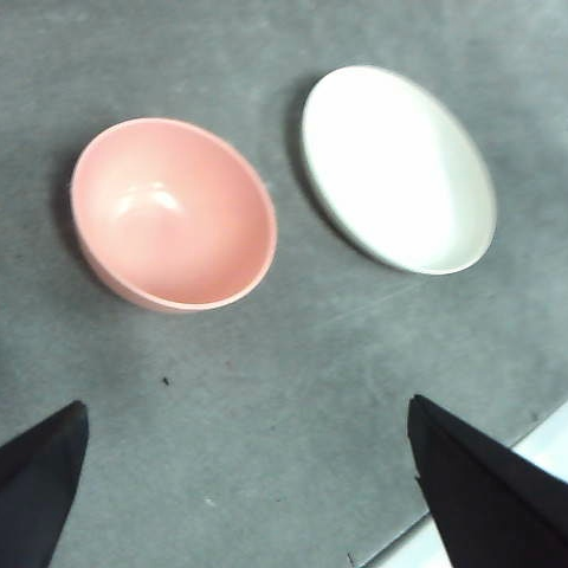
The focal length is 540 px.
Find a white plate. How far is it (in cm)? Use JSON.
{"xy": [400, 178], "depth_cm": 48.4}
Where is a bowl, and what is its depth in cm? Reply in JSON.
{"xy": [174, 218], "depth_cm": 36.1}
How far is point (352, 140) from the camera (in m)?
0.471
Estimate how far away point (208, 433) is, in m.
0.324
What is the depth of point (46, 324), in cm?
30.3
